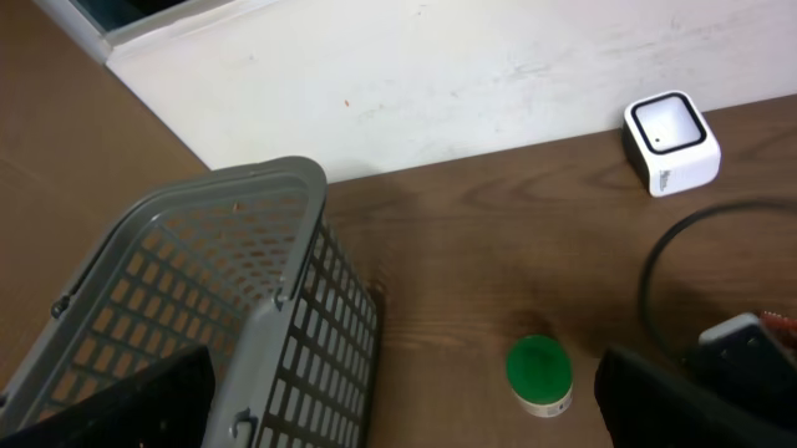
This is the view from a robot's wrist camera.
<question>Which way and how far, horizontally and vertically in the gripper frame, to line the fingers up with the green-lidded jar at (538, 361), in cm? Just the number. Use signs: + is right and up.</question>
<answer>[14.2, -23.8]</answer>
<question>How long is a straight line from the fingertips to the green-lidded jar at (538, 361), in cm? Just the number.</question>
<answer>36.7</answer>
